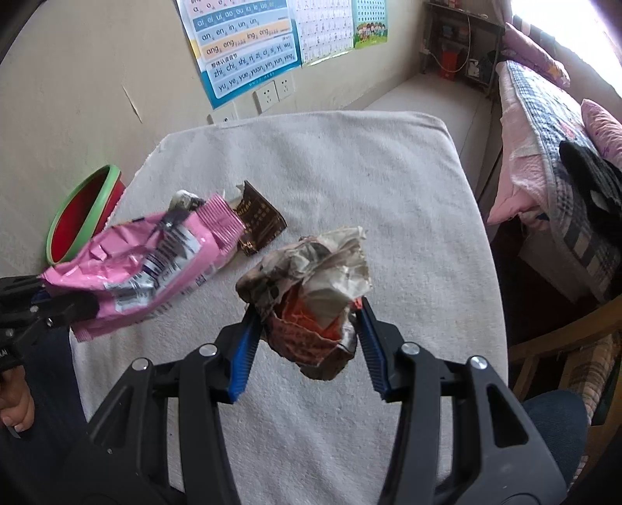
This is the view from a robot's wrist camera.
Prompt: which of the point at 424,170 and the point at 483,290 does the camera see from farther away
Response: The point at 424,170.

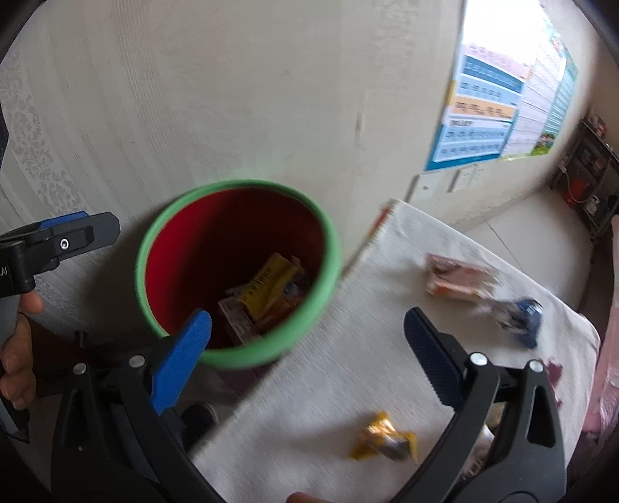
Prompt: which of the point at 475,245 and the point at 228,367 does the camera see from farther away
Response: The point at 475,245.

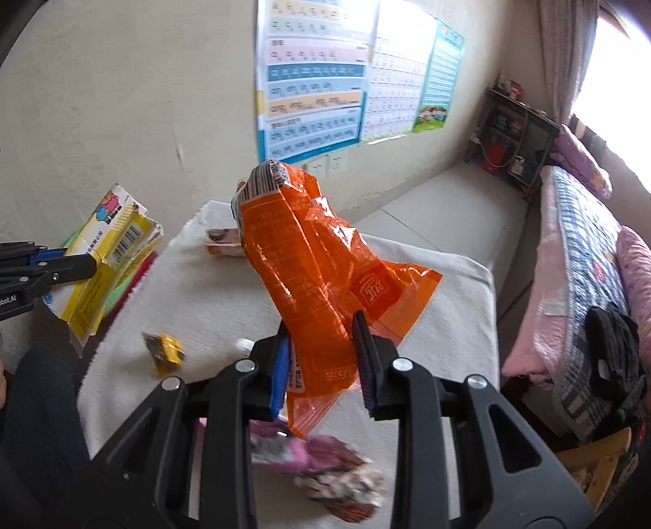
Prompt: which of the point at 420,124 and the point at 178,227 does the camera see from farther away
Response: The point at 420,124.

